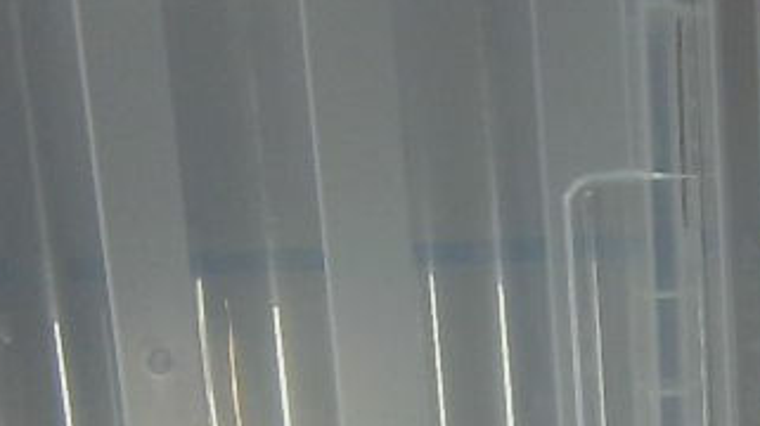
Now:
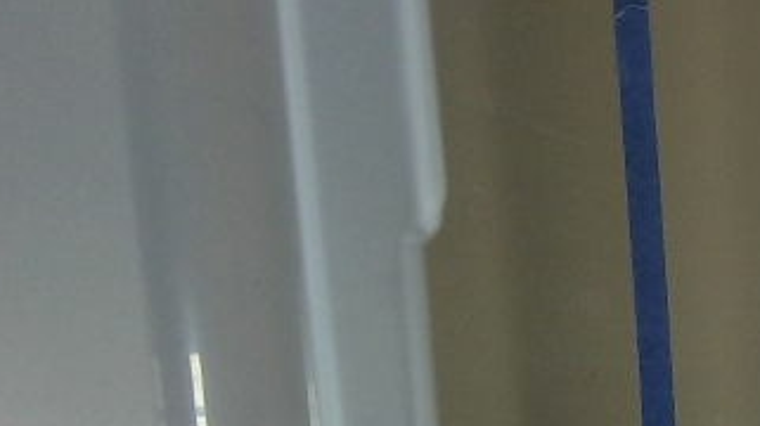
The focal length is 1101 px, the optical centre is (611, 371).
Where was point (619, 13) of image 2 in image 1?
out of view
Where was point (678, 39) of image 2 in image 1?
out of view
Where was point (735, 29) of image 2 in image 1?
out of view
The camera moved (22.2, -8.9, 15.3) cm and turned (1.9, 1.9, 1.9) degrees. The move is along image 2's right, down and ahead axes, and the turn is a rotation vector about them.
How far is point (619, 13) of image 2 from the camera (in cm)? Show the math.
In image 1: out of view, so can't triangulate
Depth ≈ 31.4 cm
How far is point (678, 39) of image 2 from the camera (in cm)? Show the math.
In image 1: out of view, so can't triangulate
Depth ≈ 31.5 cm
